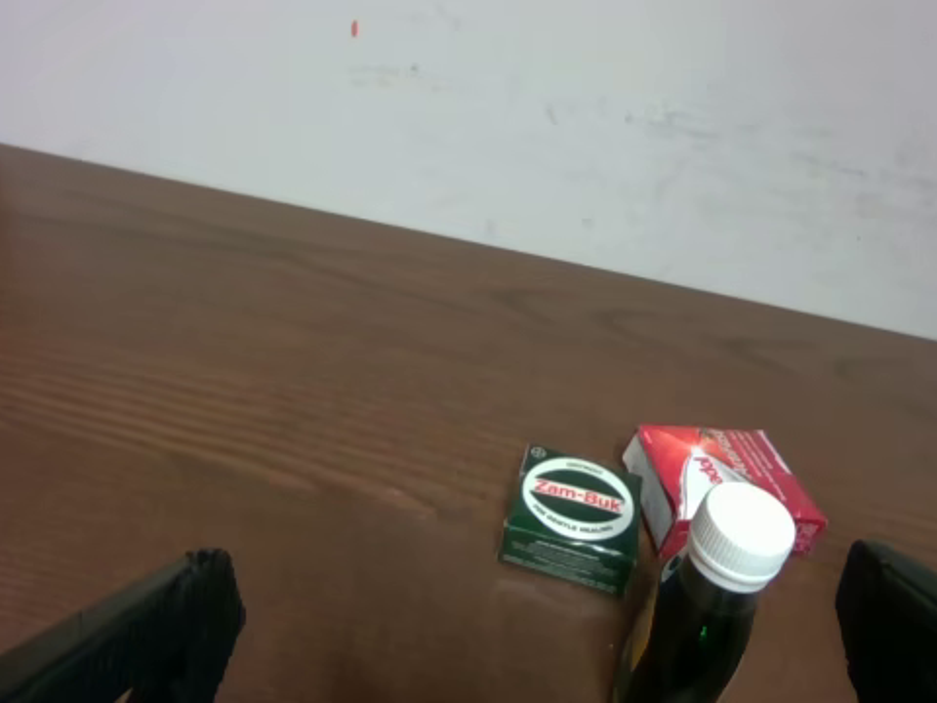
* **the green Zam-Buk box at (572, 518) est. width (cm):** 6
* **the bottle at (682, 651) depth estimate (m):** 0.21
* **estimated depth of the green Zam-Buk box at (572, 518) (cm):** 30
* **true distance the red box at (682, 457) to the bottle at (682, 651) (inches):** 5
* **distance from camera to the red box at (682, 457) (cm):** 34
